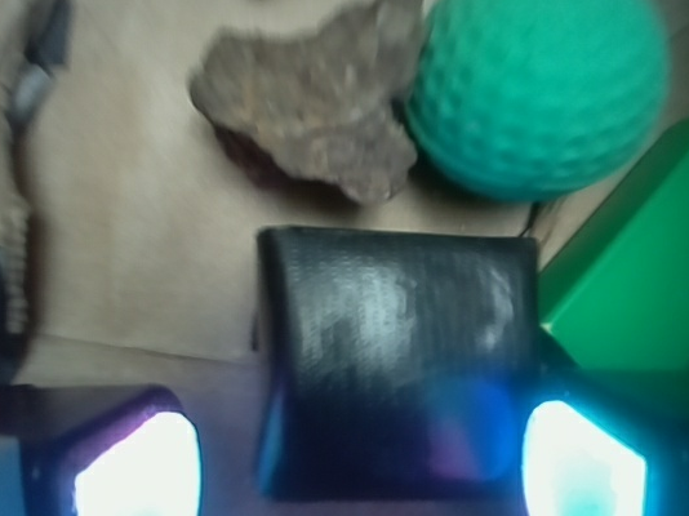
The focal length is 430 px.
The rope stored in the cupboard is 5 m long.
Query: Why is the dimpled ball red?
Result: It's not red; it's green.
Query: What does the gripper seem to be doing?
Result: Reaching for the black block-like object
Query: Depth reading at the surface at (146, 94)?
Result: Its depth is about 0.076 m.
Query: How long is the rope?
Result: 5 m
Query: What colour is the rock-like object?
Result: Greyish brown
